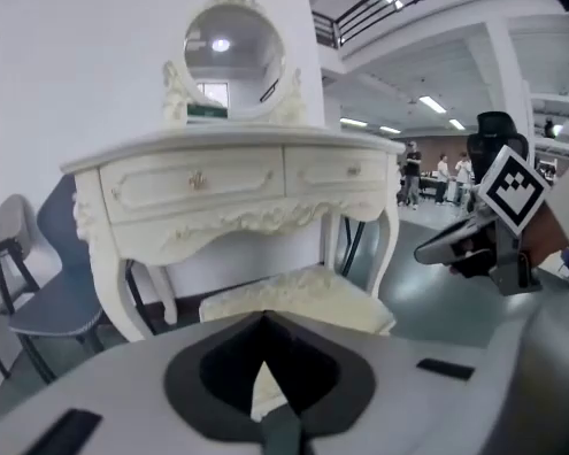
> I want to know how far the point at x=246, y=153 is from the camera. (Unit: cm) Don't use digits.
Thirty-two centimetres.
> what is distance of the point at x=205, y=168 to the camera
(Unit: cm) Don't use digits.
Twenty-nine centimetres.
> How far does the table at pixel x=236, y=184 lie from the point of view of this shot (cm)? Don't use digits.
Thirty-three centimetres.
